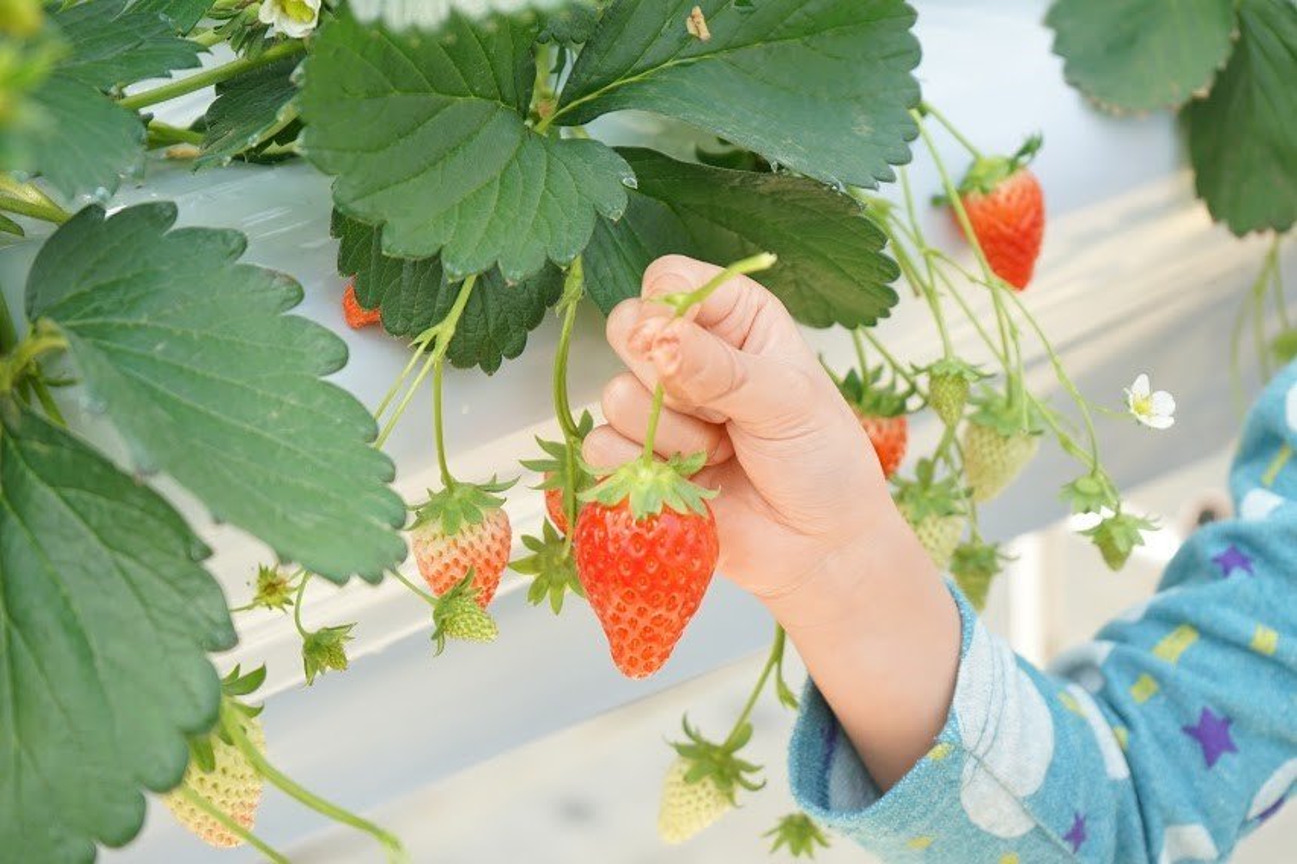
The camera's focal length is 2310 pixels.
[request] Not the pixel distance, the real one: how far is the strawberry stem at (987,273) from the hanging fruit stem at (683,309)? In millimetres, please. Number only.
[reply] 168
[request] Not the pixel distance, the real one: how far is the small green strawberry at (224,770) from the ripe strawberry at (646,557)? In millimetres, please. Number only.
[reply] 97
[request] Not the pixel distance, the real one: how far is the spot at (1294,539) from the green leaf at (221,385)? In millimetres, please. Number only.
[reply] 368
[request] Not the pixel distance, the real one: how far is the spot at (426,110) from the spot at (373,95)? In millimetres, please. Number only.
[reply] 15
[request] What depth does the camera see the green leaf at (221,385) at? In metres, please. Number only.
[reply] 0.421
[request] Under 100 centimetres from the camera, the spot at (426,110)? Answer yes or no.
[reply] yes
